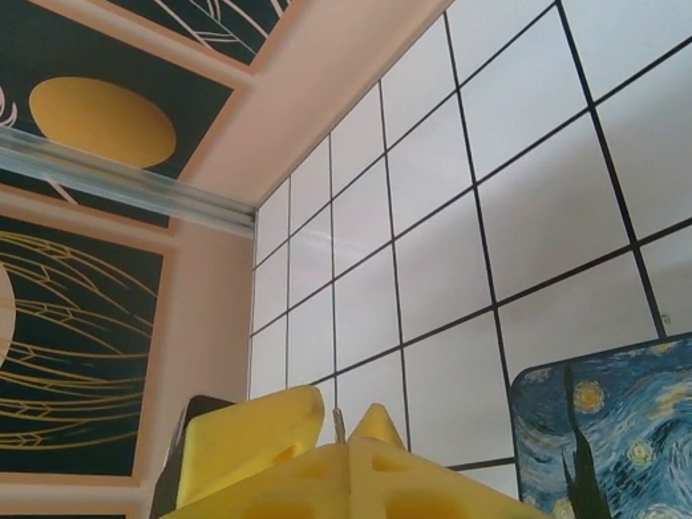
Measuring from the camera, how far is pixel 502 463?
0.32 m

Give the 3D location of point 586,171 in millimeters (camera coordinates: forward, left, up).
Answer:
(324, -147, 54)

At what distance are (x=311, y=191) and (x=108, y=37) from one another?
0.906 feet

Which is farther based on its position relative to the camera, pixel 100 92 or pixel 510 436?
pixel 100 92

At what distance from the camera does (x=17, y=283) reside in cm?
64.1

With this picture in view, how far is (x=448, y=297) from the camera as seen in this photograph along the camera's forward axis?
39.9cm

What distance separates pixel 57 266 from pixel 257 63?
0.37m

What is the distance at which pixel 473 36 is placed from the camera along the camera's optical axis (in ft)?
1.48

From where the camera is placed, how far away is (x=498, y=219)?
1.233ft

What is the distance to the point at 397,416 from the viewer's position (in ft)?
1.36

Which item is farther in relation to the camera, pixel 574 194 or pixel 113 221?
pixel 113 221

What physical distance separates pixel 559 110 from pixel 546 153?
0.03 metres

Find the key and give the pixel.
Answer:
(336, 422)

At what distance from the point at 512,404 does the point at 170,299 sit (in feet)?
1.98

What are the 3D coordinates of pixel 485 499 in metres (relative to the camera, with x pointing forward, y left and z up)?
(0.068, -0.018, -0.032)

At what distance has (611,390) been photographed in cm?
20.1

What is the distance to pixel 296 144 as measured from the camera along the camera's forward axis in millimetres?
704
